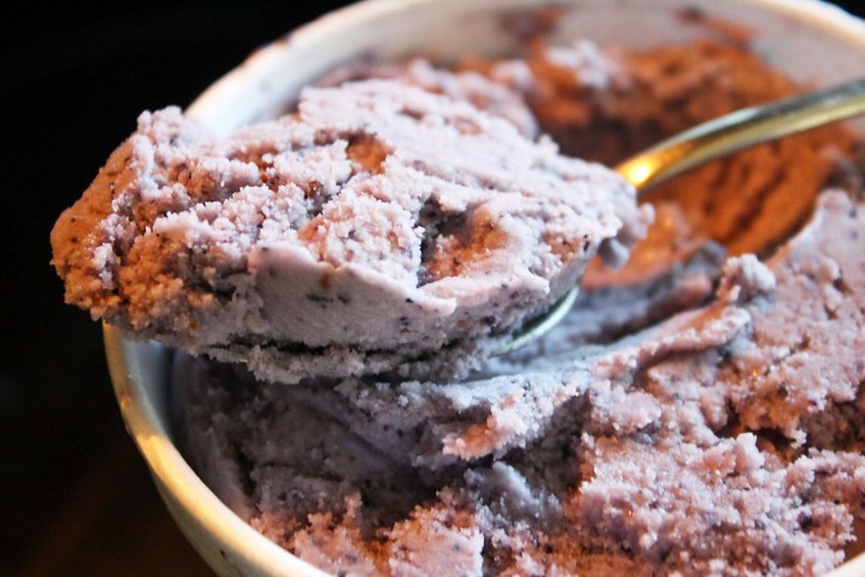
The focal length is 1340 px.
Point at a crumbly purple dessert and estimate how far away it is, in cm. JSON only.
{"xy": [340, 233], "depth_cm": 15.1}
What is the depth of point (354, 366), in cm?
15.9
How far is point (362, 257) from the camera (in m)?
0.150
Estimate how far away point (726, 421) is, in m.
0.165
